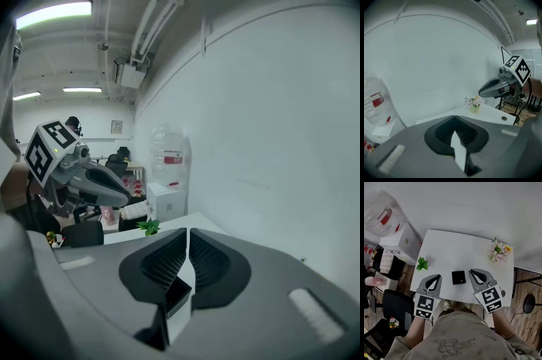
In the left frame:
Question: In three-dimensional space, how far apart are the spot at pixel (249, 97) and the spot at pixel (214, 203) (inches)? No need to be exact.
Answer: Approximately 25in.

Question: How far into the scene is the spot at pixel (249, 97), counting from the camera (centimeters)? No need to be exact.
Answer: Approximately 38cm.

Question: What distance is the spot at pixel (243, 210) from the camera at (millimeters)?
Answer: Approximately 480mm.

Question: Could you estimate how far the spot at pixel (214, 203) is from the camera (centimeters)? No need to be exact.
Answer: Approximately 65cm.

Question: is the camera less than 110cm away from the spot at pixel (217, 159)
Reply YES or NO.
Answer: YES.

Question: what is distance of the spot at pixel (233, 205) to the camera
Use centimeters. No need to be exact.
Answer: Approximately 53cm.

